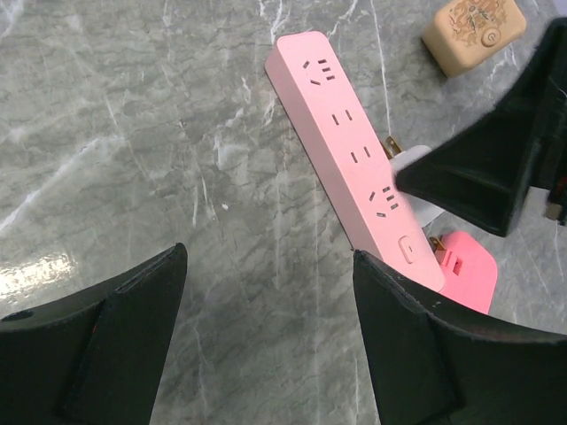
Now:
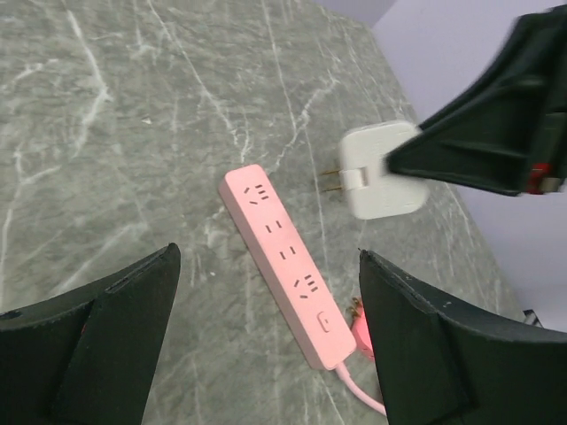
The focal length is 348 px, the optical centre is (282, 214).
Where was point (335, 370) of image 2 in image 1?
hidden
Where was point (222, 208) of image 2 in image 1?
[241, 111]
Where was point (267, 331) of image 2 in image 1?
[306, 285]
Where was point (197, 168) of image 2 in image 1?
[202, 52]
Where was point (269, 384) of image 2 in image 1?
[306, 357]
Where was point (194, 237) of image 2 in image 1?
[197, 154]
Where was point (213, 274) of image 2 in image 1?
[225, 206]
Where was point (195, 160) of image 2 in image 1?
[199, 40]
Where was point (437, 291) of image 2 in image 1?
on the gripper
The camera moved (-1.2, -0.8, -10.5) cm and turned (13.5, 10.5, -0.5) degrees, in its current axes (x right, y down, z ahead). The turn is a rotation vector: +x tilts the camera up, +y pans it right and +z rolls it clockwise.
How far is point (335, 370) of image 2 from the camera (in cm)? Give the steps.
Same point in image 1: hidden, so can't triangulate
Depth ≈ 33.6 cm
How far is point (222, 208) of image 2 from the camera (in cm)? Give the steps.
Same point in image 1: (241, 111)
Lens distortion: small
With the camera's turn undone = (241, 111) rotated by (-13.5, -10.5, 0.5) degrees = (178, 193)
Parallax in x = 178 - 222 = -44 px
Pixels from centre = 178 - 282 = -104 px
Depth = (focal length * move right - pixels from centre * move ahead) / parallax = (348 * (-1.2) - (-104) * (-10.5)) / (-44) = (-417.6 - 1092) / (-44) = -1509.6 / (-44) = 34.3 cm
